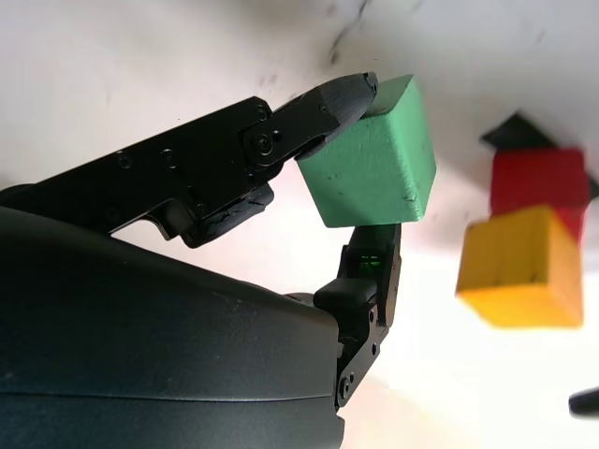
The Euclidean distance from the yellow block at pixel (518, 267) to pixel (466, 190) measures 105 mm.
Relative to the camera, pixel (294, 178) sits at a depth of 332 mm.
Pixel (13, 107) lies at roughly 397 mm from the camera.
The segment joining pixel (375, 382) and pixel (480, 68) has a length of 691 mm.
The difference in camera distance, pixel (375, 382) minus pixel (466, 190), is 482 mm.
In camera coordinates, the yellow block at pixel (518, 267) has a depth of 180 mm.
Along the camera's viewing axis, pixel (466, 259) is 208 mm out.
Pixel (419, 310) lies at roughly 446 mm from the camera.
